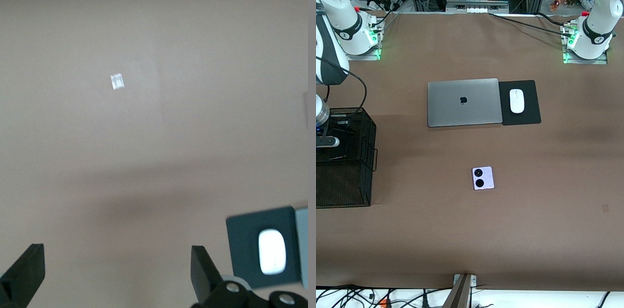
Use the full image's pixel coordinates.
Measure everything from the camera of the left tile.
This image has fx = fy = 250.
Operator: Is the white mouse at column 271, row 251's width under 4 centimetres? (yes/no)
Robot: No.
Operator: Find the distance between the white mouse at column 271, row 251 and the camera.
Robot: The depth is 58.6 centimetres.
